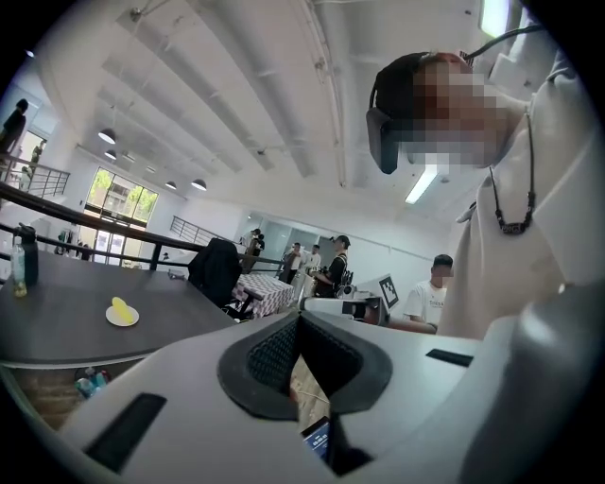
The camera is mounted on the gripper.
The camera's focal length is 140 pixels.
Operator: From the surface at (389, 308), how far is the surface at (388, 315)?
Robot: Roughly 1.3 cm in a straight line.
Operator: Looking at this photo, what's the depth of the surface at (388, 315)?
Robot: It's 22.4 cm away.
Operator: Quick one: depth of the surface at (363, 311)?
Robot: Estimated at 23.1 cm.
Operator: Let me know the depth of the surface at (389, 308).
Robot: 23.0 cm.
